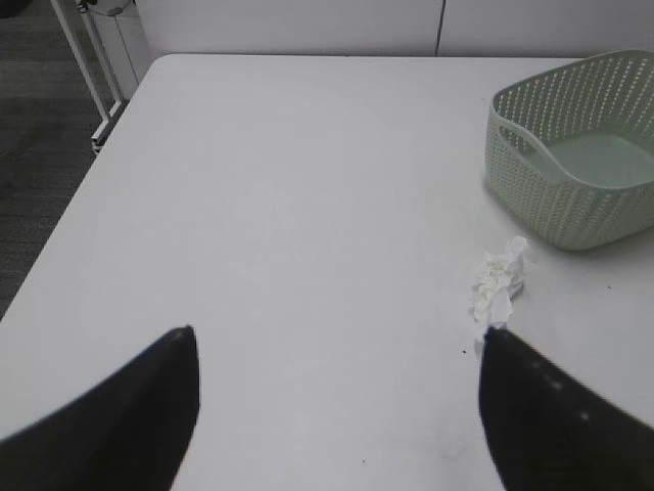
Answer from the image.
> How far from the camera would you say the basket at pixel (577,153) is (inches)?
Approximately 20.7 in.
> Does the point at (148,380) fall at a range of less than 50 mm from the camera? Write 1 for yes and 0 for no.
0
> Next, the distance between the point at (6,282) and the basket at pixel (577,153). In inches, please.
Approximately 52.3 in.
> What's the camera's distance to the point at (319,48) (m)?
Approximately 0.708 m.
